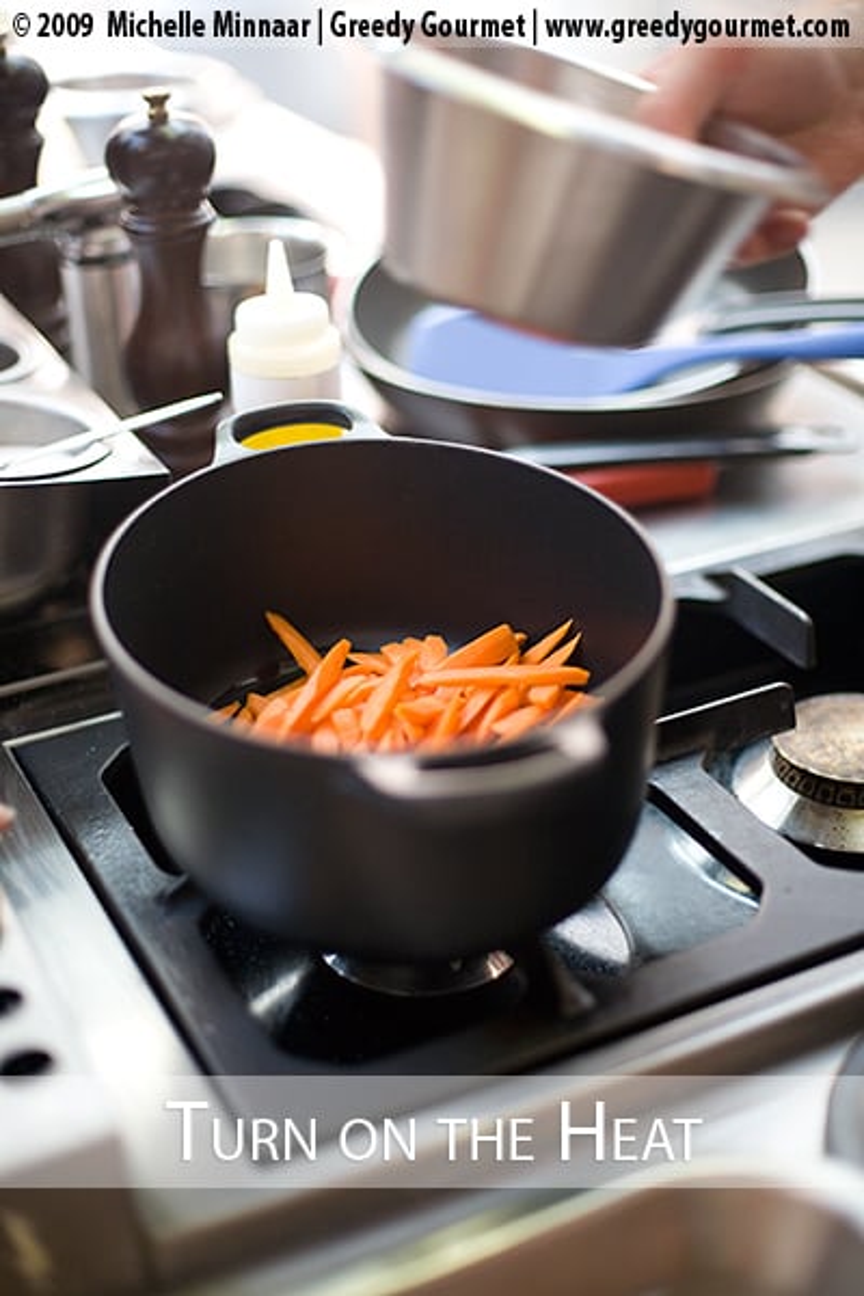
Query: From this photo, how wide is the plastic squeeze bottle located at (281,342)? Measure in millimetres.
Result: About 59 mm.
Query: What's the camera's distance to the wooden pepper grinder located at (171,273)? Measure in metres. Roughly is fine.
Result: About 1.37 m.
